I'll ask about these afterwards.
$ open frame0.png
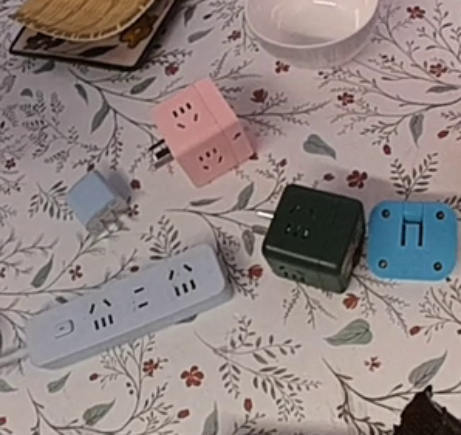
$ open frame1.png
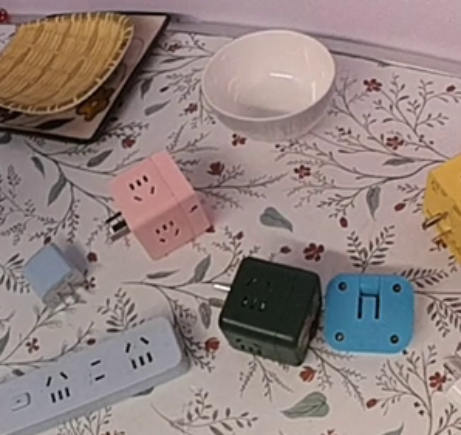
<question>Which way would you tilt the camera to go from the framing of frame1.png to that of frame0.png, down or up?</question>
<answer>down</answer>
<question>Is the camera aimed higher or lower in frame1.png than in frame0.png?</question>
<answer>higher</answer>
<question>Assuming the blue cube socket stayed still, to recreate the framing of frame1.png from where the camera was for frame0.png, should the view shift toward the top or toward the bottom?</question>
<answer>toward the top</answer>
